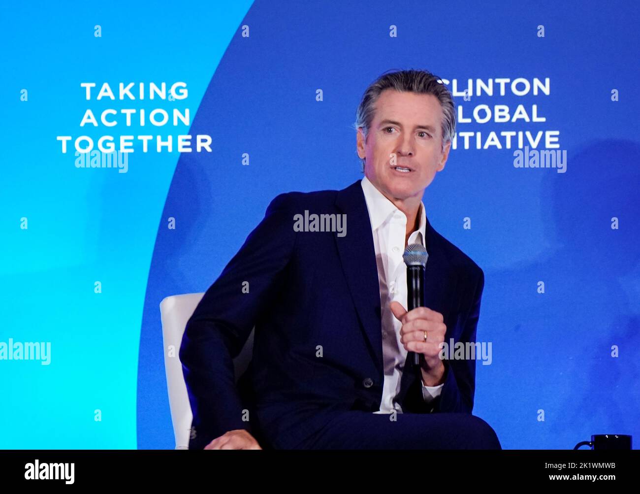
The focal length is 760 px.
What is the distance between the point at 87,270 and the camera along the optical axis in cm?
353

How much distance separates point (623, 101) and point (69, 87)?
256 cm

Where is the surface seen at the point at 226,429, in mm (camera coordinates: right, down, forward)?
(-334, 654, 2713)

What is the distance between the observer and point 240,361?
3.00 m

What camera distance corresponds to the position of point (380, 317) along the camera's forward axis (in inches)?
120

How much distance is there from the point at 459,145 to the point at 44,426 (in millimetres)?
2316

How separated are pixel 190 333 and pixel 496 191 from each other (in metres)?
1.54

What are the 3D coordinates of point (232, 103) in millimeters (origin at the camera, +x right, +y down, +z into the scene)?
(-410, -668, 3533)

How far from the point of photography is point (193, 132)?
3.54m

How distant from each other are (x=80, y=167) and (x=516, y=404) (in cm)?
228

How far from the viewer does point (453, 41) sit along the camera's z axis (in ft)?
11.4

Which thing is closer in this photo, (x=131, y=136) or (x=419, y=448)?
(x=419, y=448)

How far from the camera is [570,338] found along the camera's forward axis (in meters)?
3.38

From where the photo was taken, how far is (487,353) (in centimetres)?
341

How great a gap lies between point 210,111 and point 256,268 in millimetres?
966

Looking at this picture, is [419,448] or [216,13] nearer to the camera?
[419,448]

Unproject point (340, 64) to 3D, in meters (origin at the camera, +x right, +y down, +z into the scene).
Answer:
(0.10, -0.85, 3.53)

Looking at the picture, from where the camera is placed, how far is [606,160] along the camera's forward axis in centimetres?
340

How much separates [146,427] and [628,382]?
2.18 metres

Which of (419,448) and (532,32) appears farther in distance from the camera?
(532,32)

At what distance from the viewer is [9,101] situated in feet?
11.9
